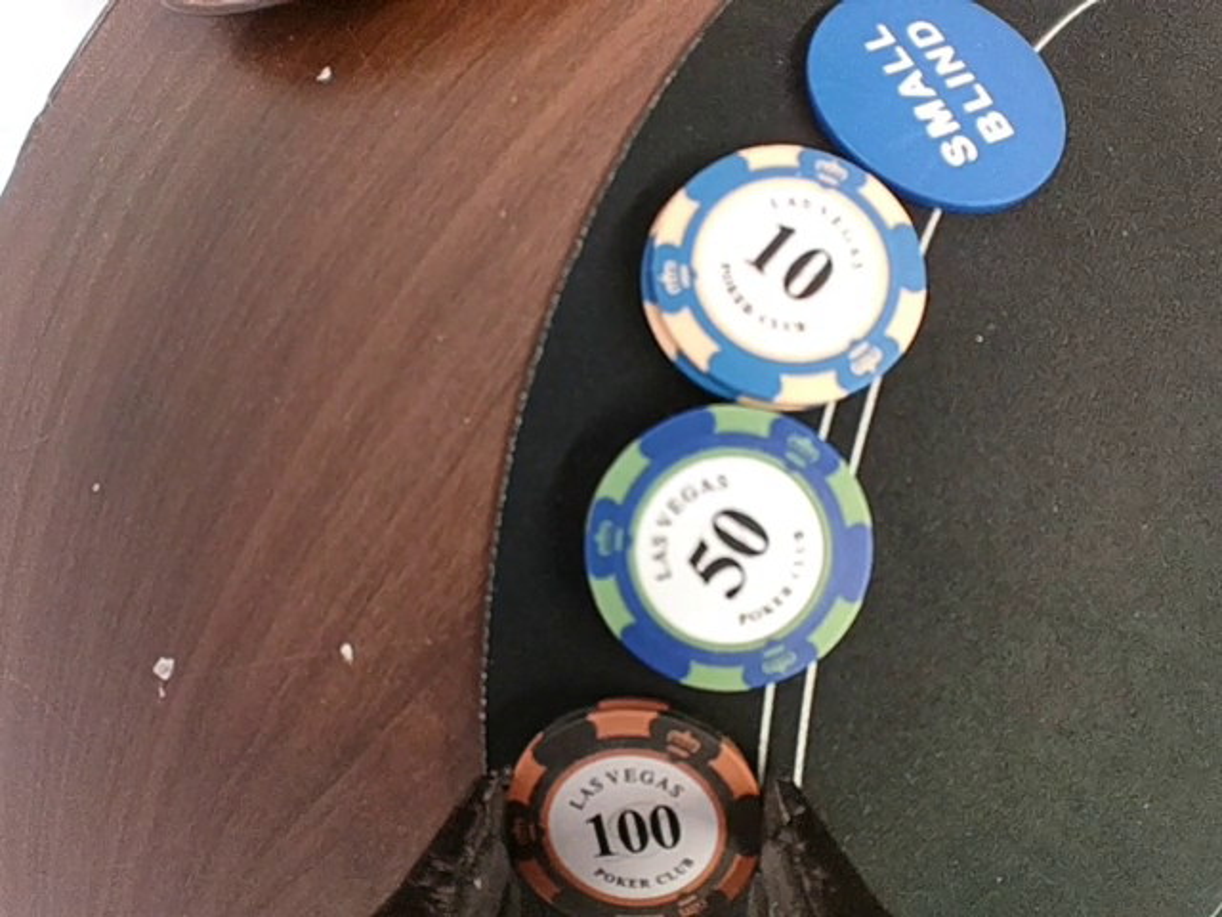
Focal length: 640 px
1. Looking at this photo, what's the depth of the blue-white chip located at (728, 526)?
Approximately 8.7 centimetres.
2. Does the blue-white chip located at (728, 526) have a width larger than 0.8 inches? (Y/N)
Y
